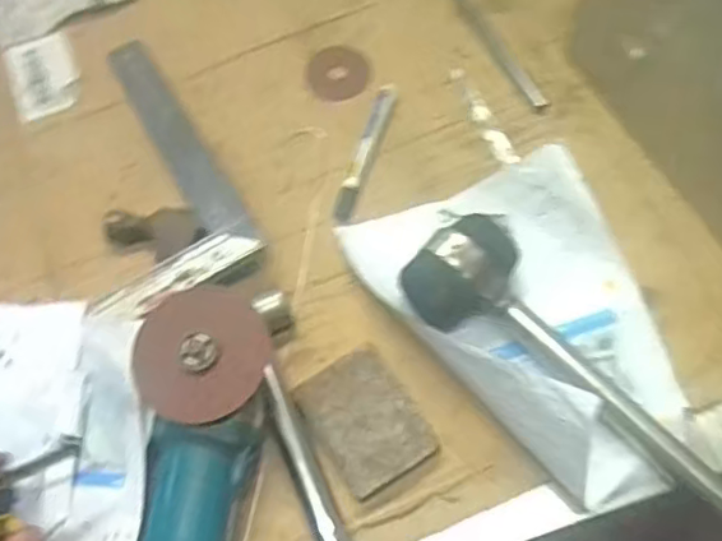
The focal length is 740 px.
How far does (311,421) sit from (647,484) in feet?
0.811

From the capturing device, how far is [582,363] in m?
0.558

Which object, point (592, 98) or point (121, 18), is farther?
point (121, 18)

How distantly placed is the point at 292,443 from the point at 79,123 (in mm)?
378

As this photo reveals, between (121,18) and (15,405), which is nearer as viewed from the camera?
(15,405)

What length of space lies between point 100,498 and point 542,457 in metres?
0.320

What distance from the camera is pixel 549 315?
23.41 inches

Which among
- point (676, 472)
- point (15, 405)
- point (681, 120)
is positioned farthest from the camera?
point (681, 120)

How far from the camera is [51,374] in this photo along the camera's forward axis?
576mm

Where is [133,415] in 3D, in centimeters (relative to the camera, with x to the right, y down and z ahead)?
(-16.4, 10.4, 53.0)

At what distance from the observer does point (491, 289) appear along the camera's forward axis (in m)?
0.556

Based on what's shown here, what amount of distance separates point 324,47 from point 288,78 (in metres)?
0.053

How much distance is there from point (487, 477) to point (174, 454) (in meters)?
0.228

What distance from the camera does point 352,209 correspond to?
642mm

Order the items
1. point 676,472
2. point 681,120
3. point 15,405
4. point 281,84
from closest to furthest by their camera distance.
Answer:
point 676,472 → point 15,405 → point 681,120 → point 281,84

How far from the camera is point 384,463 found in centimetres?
54.0

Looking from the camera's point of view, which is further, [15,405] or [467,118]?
[467,118]

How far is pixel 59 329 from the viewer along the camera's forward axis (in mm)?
586

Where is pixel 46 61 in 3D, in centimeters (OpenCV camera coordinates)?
(-31.1, -20.6, 72.7)

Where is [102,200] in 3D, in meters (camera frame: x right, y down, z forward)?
(-0.231, -0.062, 0.659)

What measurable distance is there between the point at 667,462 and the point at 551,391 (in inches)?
4.69

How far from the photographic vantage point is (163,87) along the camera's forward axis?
2.341 ft

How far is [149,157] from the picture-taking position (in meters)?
0.679
